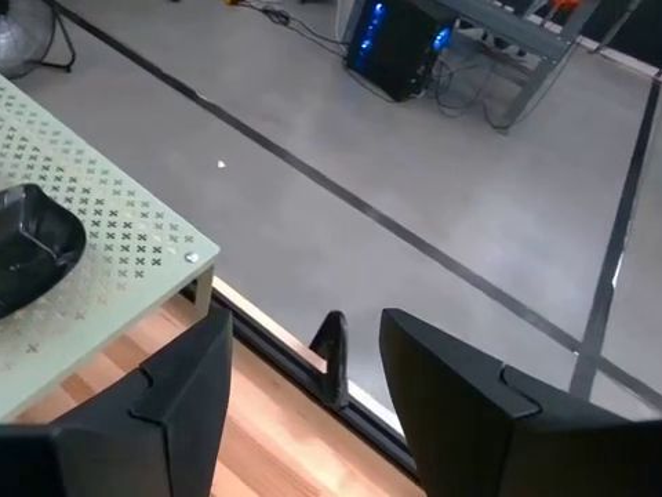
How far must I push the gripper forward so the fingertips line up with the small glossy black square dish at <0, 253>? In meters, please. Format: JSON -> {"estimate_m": 0.171}
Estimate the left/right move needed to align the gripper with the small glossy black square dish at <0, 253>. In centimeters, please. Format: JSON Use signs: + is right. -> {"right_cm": -18.5}
